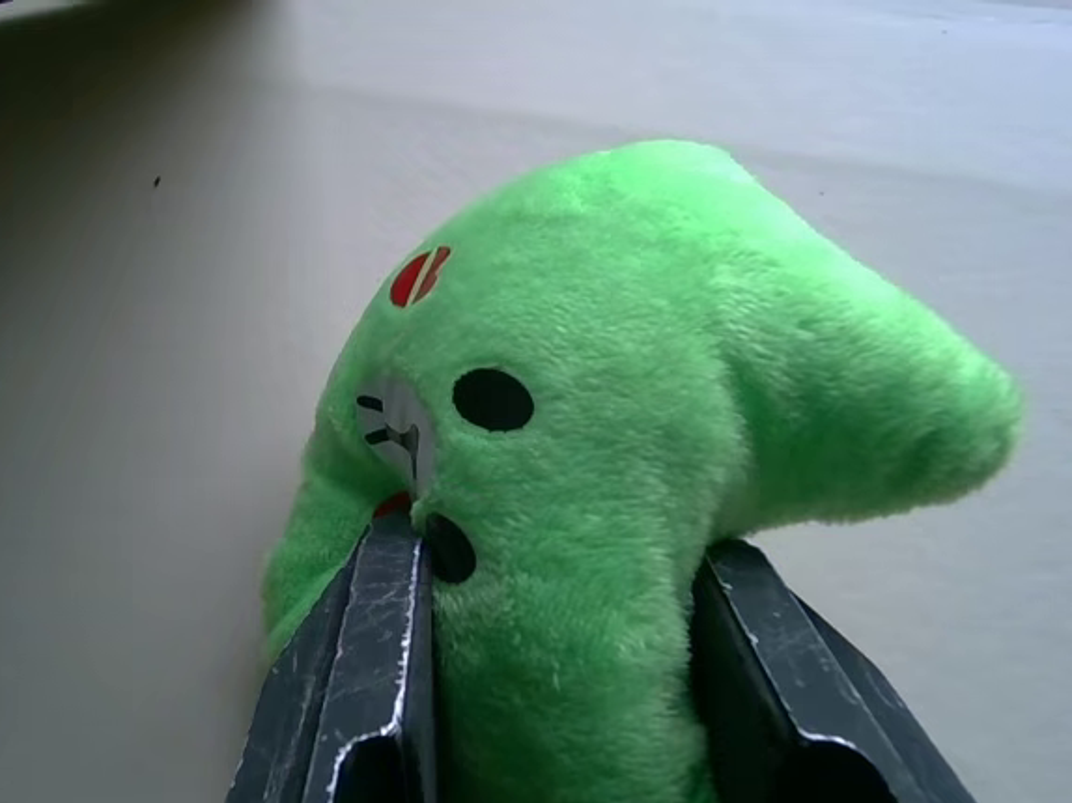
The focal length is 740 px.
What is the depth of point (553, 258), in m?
0.08
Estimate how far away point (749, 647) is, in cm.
6.8
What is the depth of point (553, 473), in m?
0.07
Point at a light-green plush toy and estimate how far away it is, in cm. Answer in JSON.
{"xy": [641, 430], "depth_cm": 7.3}
